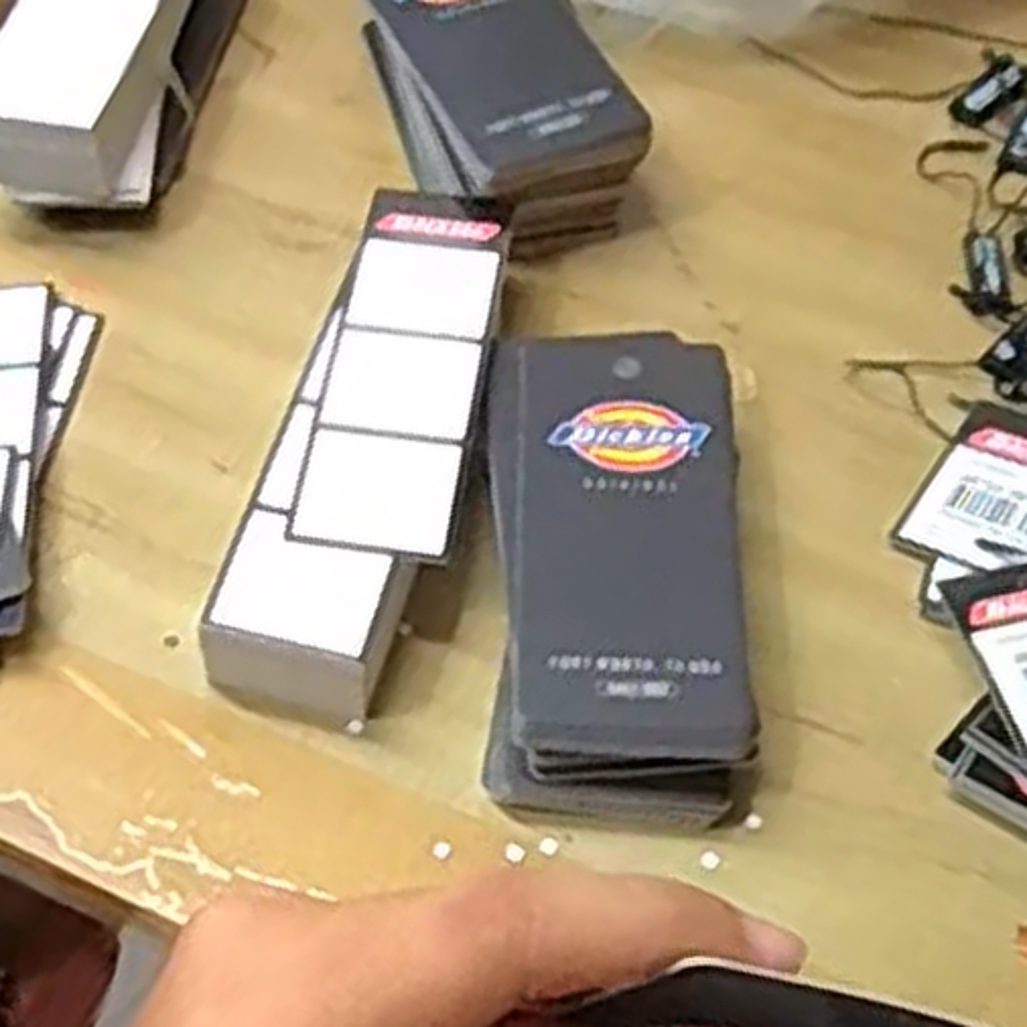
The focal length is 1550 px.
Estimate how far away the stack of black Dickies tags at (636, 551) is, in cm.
36.0
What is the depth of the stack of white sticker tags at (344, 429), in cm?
38.1
